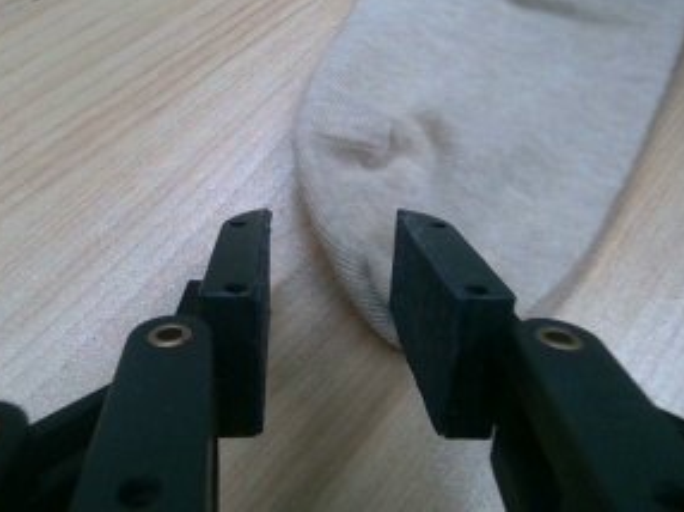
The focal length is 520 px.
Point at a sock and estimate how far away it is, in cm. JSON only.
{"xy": [484, 92], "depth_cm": 12.6}
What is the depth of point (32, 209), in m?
0.126
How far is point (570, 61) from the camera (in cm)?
13.3
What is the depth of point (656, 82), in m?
0.130
